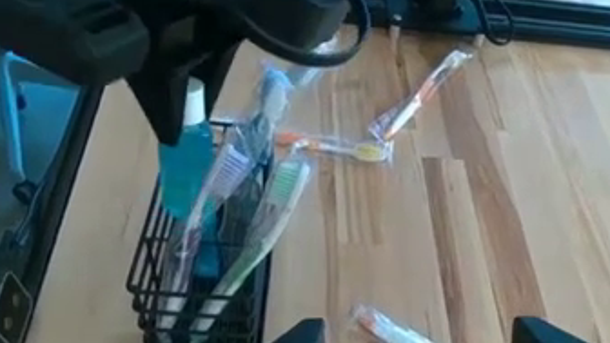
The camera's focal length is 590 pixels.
Q1. If some code reports x(the toothbrush seen at (x=291, y=176)) < x(the white cap seen at (x=193, y=102)) for this photo, which way across the image, right or left, does its x-axis run?
A1. left

Q2. When passing the white cap seen at (x=193, y=102) over to the toothbrush seen at (x=291, y=176), does the object travel rightward in the photo?
A2. yes

Q3. Which has less clearance from the photo's bottom edge, the toothbrush seen at (x=291, y=176) or the white cap seen at (x=193, y=102)?
A3. the toothbrush

